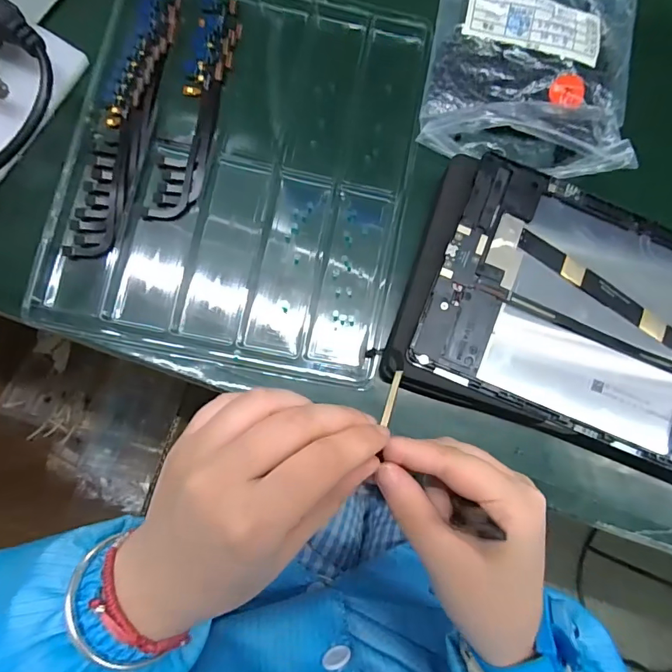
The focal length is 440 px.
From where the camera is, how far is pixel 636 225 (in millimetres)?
279

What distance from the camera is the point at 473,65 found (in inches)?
12.20

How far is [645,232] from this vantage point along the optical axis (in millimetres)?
280

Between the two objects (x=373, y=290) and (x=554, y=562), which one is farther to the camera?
(x=554, y=562)

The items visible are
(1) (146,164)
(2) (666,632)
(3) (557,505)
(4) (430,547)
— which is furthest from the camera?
(2) (666,632)

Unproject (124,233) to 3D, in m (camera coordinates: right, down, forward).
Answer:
(-0.134, -0.064, 0.293)

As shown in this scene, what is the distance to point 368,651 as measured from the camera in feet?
1.020

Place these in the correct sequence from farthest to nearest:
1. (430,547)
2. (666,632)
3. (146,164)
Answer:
(666,632)
(146,164)
(430,547)

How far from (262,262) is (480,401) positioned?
0.166 m

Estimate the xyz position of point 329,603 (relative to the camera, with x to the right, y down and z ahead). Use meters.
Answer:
(-0.004, 0.204, 0.317)

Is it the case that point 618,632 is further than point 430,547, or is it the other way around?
point 618,632

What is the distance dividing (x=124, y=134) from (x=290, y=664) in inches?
14.40

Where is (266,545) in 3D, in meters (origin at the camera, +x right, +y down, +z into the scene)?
(-0.025, 0.077, 0.156)

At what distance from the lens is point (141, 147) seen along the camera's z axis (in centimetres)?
30.2

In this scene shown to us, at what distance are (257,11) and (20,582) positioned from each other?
1.217ft

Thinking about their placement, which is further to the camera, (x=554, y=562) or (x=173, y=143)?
(x=554, y=562)

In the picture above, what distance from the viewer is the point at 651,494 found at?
0.278 meters

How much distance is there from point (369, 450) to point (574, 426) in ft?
0.513

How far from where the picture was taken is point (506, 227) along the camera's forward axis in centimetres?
27.9

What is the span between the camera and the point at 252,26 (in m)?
0.324

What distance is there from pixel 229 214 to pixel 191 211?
0.024 meters

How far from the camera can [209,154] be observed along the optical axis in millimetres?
304

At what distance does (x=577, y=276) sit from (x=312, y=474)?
215 millimetres
